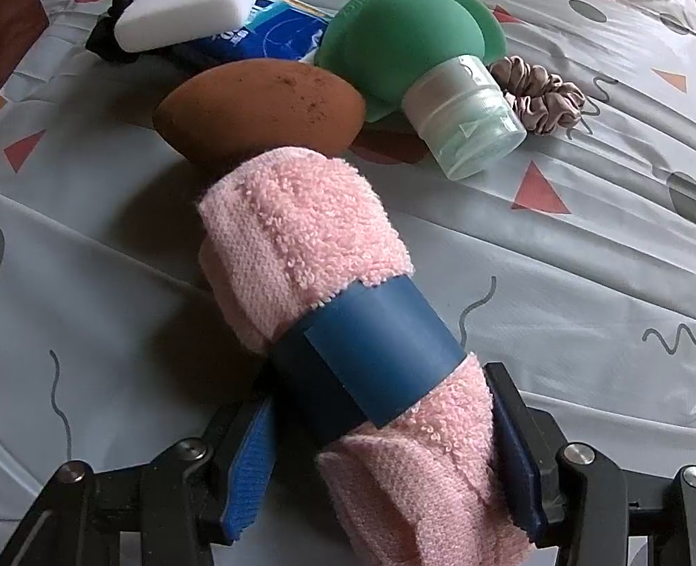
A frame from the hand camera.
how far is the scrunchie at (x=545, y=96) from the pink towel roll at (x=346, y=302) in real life Approx. 13.7 cm
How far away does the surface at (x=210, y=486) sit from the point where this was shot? Approx. 7.4 cm
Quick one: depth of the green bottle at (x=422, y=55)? Approx. 13.1 cm
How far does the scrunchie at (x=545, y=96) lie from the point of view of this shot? Approx. 15.6 cm
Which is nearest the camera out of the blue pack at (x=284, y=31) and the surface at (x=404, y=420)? The surface at (x=404, y=420)
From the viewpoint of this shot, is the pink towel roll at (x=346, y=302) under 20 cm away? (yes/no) Yes
